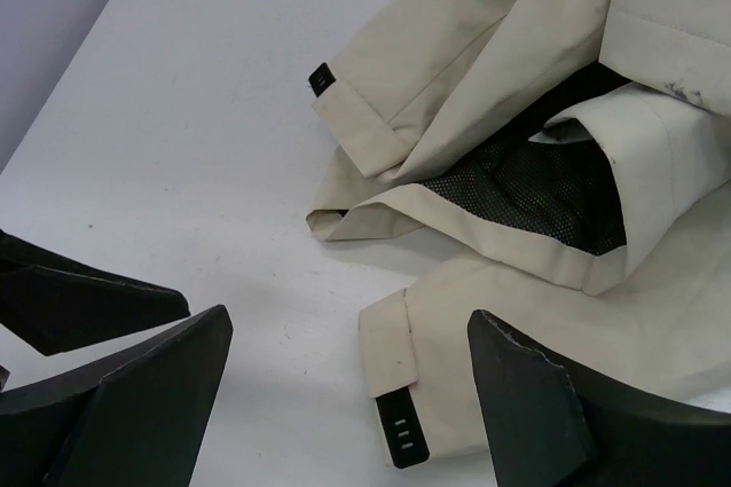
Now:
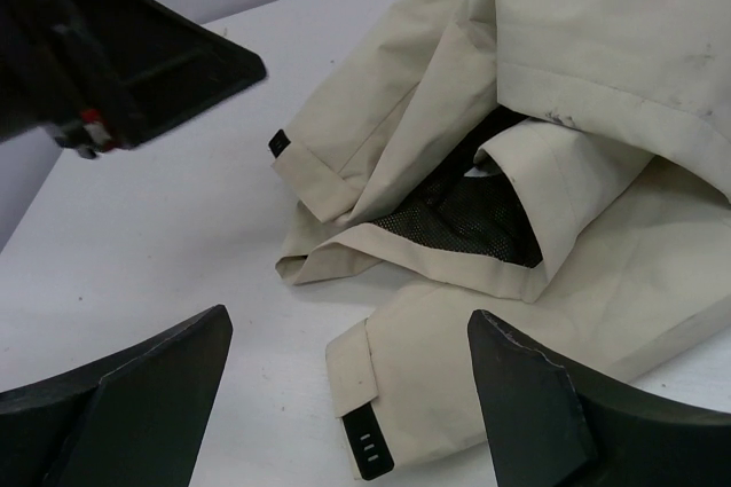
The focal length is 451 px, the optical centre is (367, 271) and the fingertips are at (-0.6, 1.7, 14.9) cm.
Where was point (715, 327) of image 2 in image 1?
out of view
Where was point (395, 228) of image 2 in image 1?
[448, 193]
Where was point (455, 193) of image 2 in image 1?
[516, 159]
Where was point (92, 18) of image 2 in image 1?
out of view
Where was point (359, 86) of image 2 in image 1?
[424, 21]
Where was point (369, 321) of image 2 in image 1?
[409, 293]
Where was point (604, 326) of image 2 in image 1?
[678, 333]
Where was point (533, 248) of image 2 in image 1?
[603, 233]
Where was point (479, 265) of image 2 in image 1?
[539, 246]
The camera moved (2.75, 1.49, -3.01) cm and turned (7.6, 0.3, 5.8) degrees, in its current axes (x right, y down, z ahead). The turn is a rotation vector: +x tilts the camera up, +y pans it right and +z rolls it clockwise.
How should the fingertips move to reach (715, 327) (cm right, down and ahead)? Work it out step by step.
In image 1: out of view, so can't triangulate
Estimated depth ~ 23.4 cm
Right of the camera ~ 18.4 cm
Down from the camera ~ 2.9 cm
From the fingertips = (right, down, depth) - fingertips = (18.4, 2.9, 23.4) - (-0.6, 1.7, 14.9) = (19.0, 1.2, 8.5) cm
Would the fingertips close on that exact spot? no
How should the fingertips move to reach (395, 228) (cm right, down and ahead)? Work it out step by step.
In image 1: (448, 193)
Lens distortion: small
Corrected for the turn = (448, 193) rotated by (-7.6, -0.3, -5.8) degrees = (439, 246)
Disparity in x = 439 - 395 = 44 px
Pixels from centre = 439 - 367 = 72 px
Depth = (focal length * move right - pixels from centre * move ahead) / disparity = (451 * 2.75 - 72 * (-3.01)) / 44 = (1240.25 - (-216.72)) / 44 = 1456.97 / 44 = 33.1 cm
Right of the camera = (x - centre x) * depth / focal length = (395 - 367) * 33.1 / 451 = 2.1 cm
Down from the camera = (y - centre y) * depth / focal length = (228 - 271) * 33.1 / 451 = -3.2 cm
From the fingertips = (right, down, depth) - fingertips = (2.1, -3.2, 33.1) - (-0.6, 1.7, 14.9) = (2.7, -4.9, 18.2) cm
Would the fingertips close on that exact spot? no
